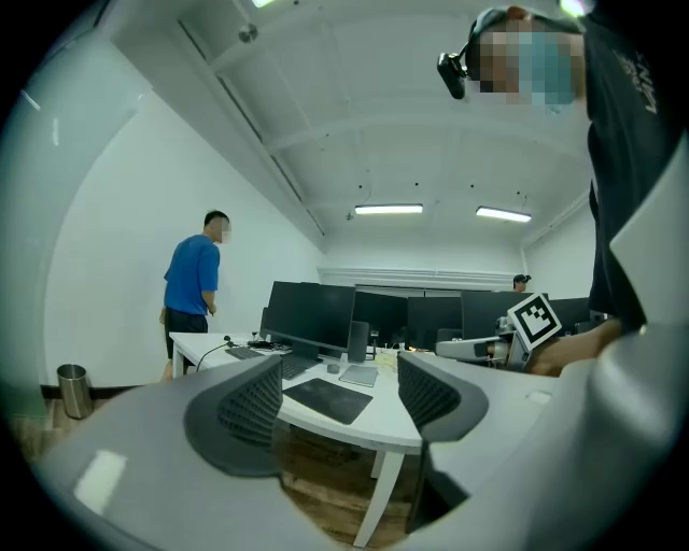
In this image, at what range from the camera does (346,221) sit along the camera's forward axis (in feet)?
13.706

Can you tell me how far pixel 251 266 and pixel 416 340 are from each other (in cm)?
212.3

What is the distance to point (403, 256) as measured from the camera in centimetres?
373.6

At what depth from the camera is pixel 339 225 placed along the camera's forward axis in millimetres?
4418

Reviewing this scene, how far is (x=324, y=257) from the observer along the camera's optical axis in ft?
14.626

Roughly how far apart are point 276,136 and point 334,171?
123.3cm

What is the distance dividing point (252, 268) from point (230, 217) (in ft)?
2.390

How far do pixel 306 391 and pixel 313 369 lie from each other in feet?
0.779

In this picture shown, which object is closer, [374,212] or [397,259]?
[374,212]

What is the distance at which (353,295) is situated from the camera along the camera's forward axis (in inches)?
31.62

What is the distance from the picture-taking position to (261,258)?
2.238 m

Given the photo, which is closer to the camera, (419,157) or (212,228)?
(212,228)

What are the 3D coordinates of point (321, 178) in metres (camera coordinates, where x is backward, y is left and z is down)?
(-3.011, 0.445, -1.971)

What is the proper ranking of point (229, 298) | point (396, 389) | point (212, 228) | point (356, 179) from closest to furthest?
point (396, 389)
point (212, 228)
point (229, 298)
point (356, 179)

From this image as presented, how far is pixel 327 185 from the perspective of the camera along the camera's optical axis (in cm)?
318.2

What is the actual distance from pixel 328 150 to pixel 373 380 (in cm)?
315.2

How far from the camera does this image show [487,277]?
2871mm

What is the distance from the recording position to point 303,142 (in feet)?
7.435

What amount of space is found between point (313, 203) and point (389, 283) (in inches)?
99.70

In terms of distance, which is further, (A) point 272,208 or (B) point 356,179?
(B) point 356,179

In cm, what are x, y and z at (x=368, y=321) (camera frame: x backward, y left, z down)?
(-113.1, -18.3, 33.7)

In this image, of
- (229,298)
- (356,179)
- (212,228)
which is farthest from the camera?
(356,179)

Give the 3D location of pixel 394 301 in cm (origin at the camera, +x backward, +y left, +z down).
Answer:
(-121.5, -39.8, 21.4)
